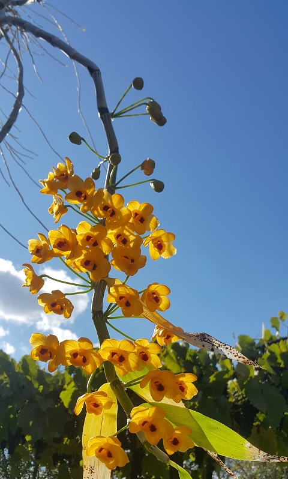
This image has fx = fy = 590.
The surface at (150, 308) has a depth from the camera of 26 inches.
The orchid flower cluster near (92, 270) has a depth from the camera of 26 inches.
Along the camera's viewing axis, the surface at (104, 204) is 27 inches out.
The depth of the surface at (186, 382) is 26 inches.
